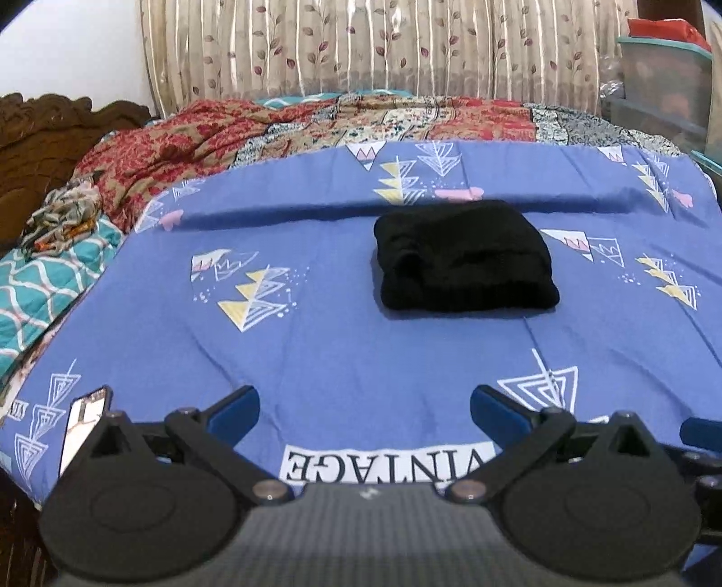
Q1. For this image, determine the depth of the spot at pixel (211, 183).
A1. Approx. 25.8 in.

Q2. Tell me the distance from the camera to the spot at pixel (285, 174).
A2. Approx. 24.3 in.

Q3. What's the range from the camera to the spot at pixel (340, 212)?
A3. Approx. 22.0 in.

Q4. Farther one, the spot at pixel (453, 361) or the spot at pixel (218, 566)?
A4. The spot at pixel (453, 361).

Q5. The spot at pixel (566, 132) closer than 50 in to the lens?
A5. Yes.

Q6. Give the depth of the spot at pixel (335, 437) relative to the camera.
A6. Approx. 9.9 in.

